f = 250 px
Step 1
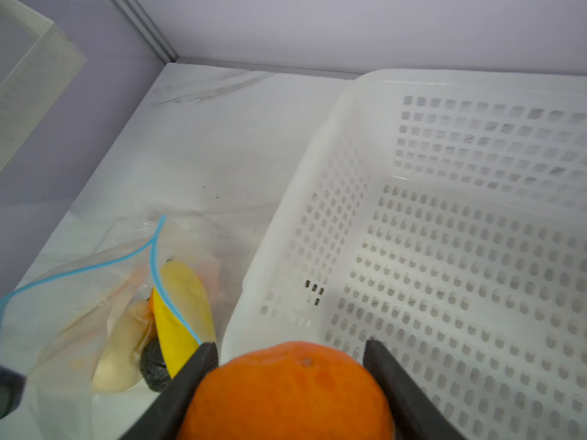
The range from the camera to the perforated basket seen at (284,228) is 19 centimetres.
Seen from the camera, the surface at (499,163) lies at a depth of 22 centimetres.
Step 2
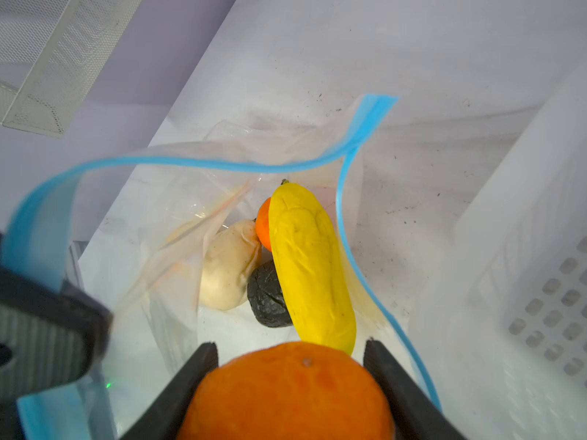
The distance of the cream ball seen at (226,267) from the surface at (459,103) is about 25 centimetres.
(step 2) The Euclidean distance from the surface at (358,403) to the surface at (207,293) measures 19 centimetres.
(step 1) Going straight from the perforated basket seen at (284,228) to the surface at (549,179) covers 22 centimetres.
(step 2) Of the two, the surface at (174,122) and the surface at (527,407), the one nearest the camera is the surface at (527,407).
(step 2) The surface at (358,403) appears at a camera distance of 7 centimetres.
